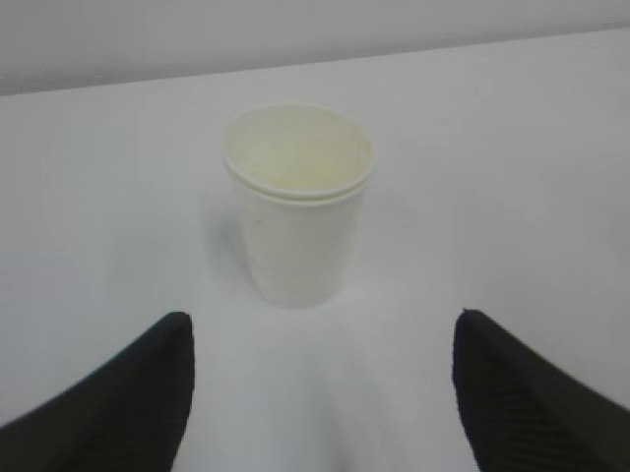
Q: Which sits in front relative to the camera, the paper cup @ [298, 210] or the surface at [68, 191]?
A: the paper cup @ [298, 210]
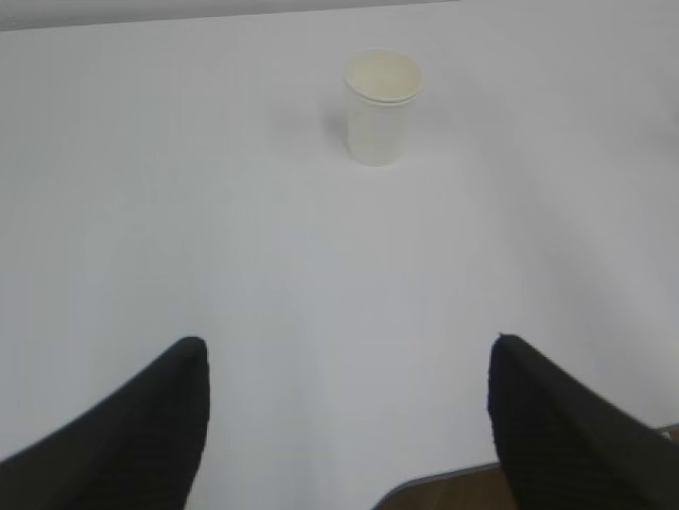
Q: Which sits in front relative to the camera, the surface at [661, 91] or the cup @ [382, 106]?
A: the cup @ [382, 106]
